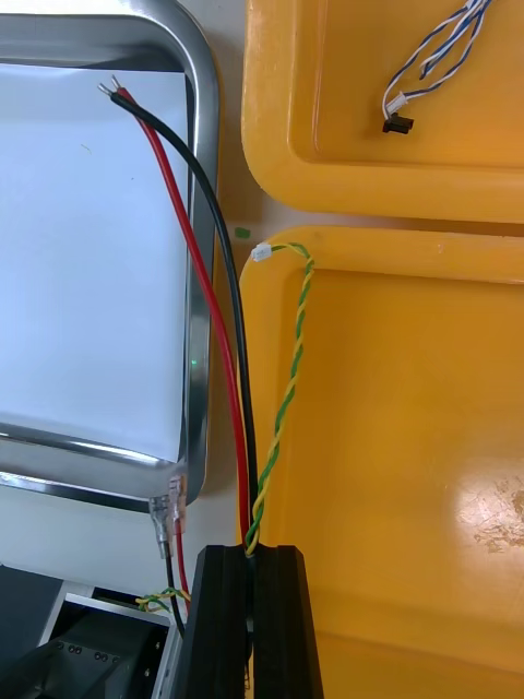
Of the surface at (463, 180) and the surface at (171, 70), the one sitting further away is the surface at (171, 70).
Along the optical axis, the surface at (69, 411) is offset behind the tray at (205, 140) by 9.8 centimetres.
In camera coordinates, the surface at (343, 157) has a depth of 19.6 centimetres.
The distance of the tray at (205, 140) from the surface at (171, 70) is about 4.1 centimetres.
Compared with the surface at (192, 32), the surface at (320, 533) is farther from the lens by 11.0 centimetres.
From the lens, the surface at (131, 641) is about 56.1 centimetres away.
The actual distance between the surface at (131, 641) and the surface at (343, 157) is close to 63.0 centimetres.
